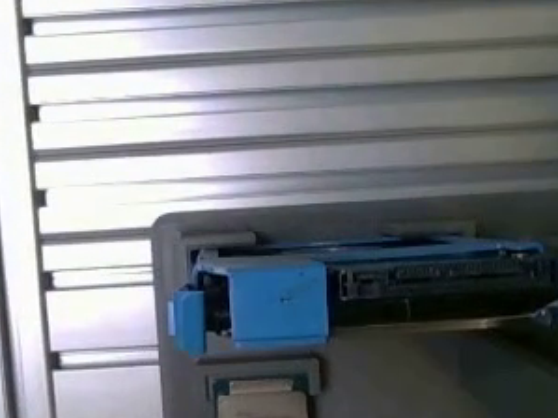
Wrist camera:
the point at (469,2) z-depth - 0.357m
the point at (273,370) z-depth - 0.334m
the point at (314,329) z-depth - 0.191m
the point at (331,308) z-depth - 0.197m
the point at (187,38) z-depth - 0.345m
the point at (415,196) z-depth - 0.358m
